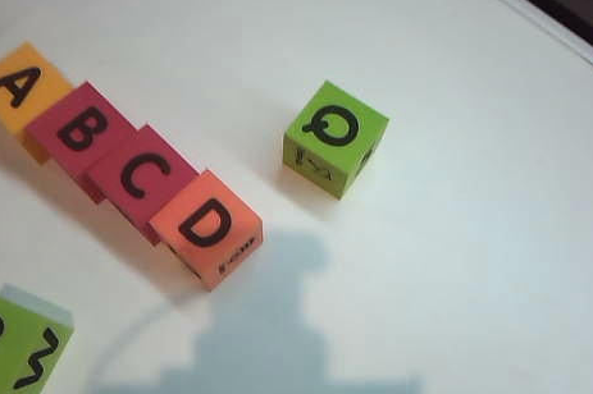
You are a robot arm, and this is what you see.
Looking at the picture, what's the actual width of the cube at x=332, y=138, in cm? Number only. 5.3
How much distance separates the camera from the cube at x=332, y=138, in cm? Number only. 38.1
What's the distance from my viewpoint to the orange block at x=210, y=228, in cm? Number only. 35.9
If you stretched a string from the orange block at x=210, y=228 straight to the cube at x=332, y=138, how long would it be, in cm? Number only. 9.9
